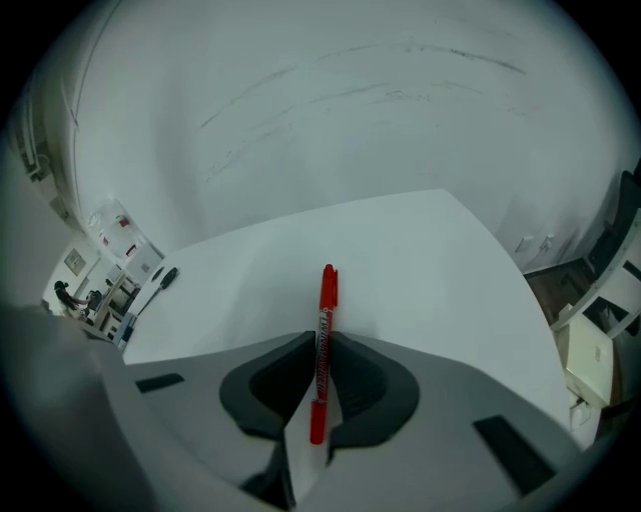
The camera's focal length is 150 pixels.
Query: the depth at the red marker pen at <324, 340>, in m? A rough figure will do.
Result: Approx. 0.11 meters
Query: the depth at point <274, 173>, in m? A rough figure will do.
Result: Approx. 0.42 meters
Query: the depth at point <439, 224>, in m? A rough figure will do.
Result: Approx. 0.16 meters
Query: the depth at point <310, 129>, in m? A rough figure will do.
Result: Approx. 0.32 meters
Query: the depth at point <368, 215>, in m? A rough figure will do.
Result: Approx. 0.21 meters
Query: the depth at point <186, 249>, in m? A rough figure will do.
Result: Approx. 0.39 meters
